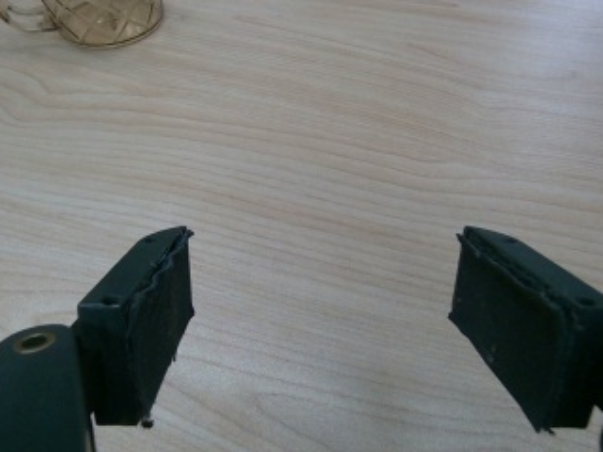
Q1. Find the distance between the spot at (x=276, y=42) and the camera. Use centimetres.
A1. The spot at (x=276, y=42) sits about 25.7 centimetres away.

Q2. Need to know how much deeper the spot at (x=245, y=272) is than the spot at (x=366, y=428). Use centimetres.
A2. About 3.2 centimetres further away.

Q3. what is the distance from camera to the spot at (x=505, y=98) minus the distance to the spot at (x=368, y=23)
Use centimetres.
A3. Depth difference is -4.3 centimetres.

